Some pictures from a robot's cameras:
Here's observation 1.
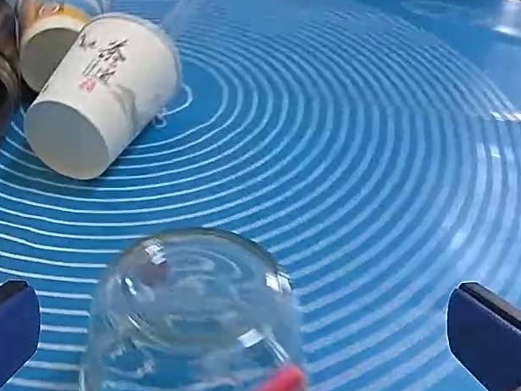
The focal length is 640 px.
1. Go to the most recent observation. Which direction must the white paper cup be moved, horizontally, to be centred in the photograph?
right
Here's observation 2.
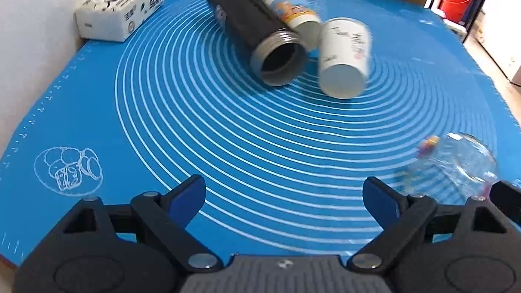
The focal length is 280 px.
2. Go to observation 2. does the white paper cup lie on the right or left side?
right
